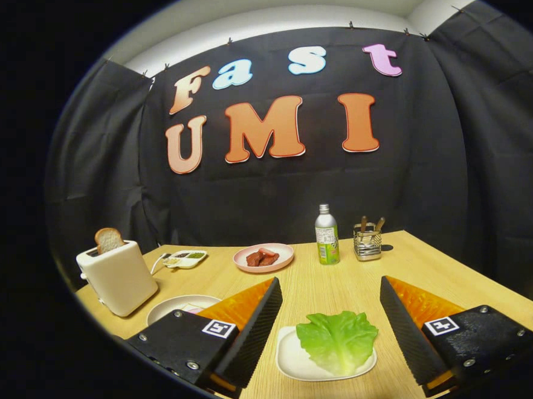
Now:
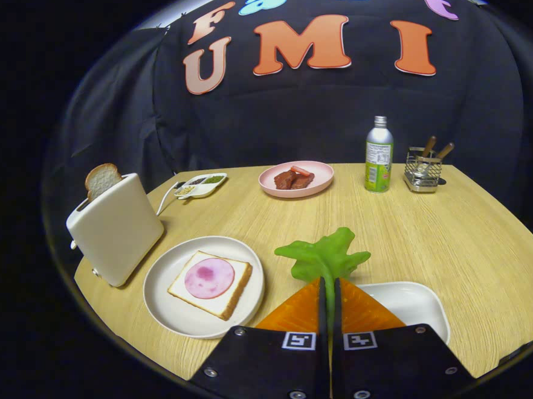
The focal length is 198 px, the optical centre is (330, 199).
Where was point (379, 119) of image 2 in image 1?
[322, 207]
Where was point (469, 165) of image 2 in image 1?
[420, 225]
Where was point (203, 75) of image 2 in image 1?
[184, 154]
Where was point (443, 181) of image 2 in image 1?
[389, 248]
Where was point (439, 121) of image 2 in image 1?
[385, 192]
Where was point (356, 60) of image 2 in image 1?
[309, 145]
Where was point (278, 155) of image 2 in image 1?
[248, 236]
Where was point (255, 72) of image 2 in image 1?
[227, 159]
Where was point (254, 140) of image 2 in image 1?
[228, 221]
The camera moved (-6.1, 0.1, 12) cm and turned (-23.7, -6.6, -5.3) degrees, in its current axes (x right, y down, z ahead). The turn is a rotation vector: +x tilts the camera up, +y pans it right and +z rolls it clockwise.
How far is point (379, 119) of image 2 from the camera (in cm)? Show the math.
In image 1: (322, 207)
Lens distortion: too large to triangulate
Depth ≈ 40.1 cm
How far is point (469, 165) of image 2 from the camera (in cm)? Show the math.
In image 1: (420, 225)
Lens distortion: too large to triangulate
Depth ≈ 66.8 cm
